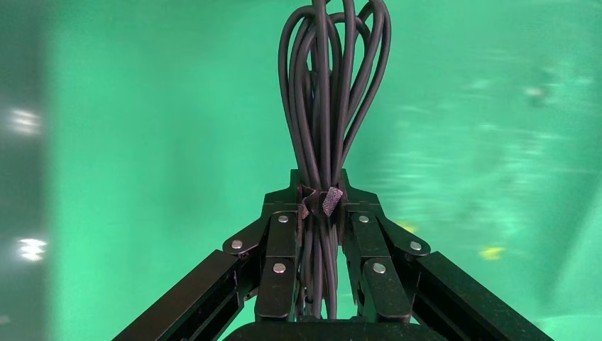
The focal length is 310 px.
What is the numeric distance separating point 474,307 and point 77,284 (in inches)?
15.17

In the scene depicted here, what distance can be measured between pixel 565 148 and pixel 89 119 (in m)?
0.372

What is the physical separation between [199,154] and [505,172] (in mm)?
232

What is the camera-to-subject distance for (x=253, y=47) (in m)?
0.229

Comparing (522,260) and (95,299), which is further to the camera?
(95,299)

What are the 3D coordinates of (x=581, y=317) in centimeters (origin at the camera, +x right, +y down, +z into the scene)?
(20.5, 10.5, 22.5)

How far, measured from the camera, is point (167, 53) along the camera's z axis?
0.245 metres

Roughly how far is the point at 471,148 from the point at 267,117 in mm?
148

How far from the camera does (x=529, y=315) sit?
233 millimetres

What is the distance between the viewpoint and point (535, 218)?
21.5cm

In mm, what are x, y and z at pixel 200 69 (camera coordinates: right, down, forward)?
(-79, -82, 242)

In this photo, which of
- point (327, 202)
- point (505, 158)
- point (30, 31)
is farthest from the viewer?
point (30, 31)

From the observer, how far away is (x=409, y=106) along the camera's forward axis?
8.47 inches

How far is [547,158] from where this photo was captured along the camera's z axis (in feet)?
0.671

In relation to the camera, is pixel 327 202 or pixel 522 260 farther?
pixel 522 260

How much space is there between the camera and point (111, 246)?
0.998 feet

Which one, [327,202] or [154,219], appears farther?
[154,219]

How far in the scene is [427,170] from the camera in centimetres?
22.3

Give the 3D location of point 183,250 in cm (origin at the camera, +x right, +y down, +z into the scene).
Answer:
(-11.0, 7.1, 28.6)

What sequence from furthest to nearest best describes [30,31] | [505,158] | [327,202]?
[30,31], [505,158], [327,202]

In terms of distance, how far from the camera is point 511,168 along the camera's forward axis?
21.1 cm

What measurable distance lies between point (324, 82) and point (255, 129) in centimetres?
11.9

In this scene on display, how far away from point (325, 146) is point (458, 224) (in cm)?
14.5
